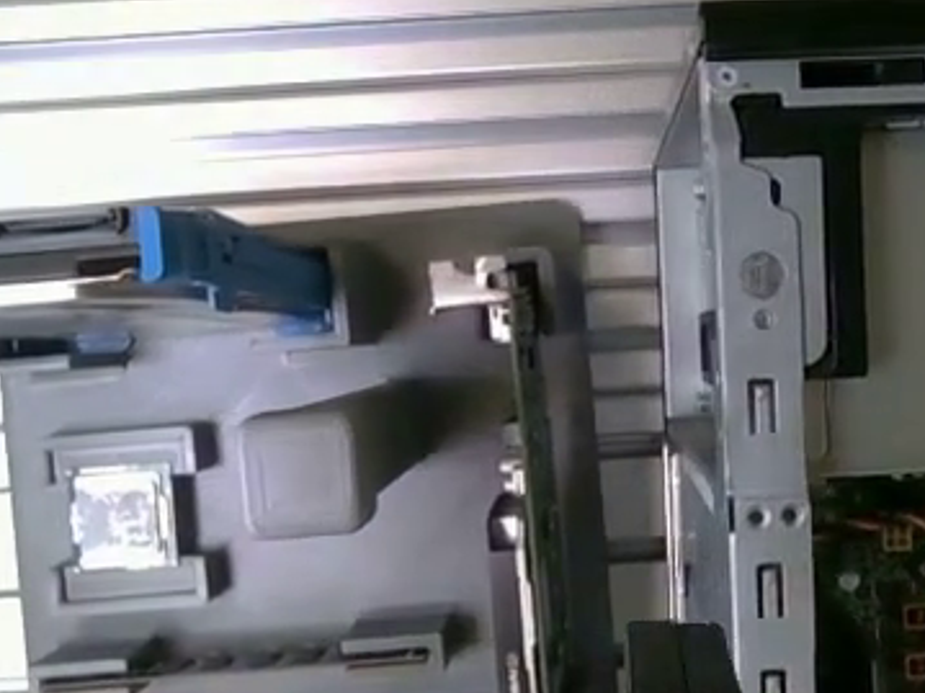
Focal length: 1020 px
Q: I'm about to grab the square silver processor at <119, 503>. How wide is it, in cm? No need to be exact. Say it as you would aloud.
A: four centimetres
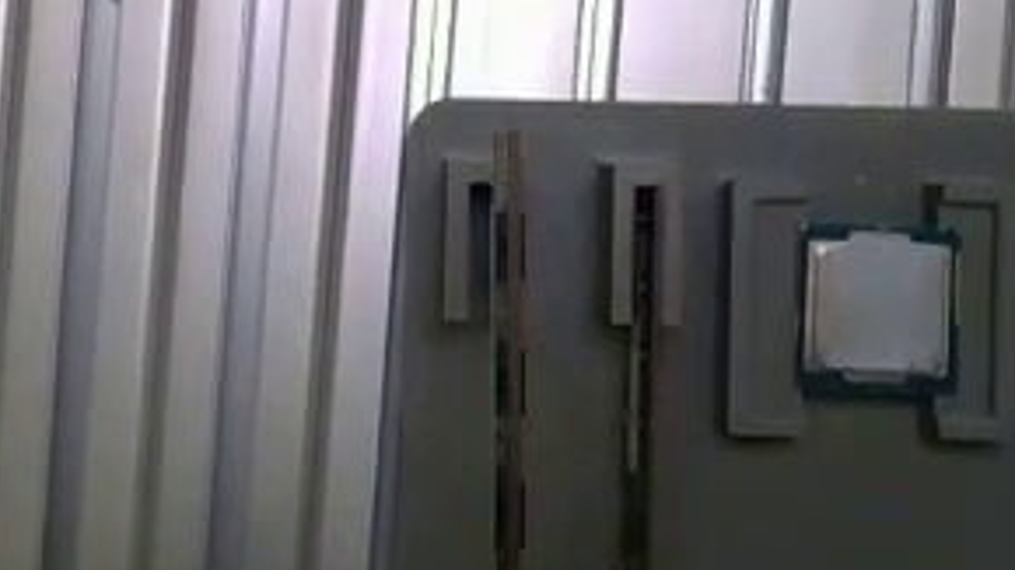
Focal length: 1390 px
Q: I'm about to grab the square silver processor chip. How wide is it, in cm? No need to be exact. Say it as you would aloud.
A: three centimetres
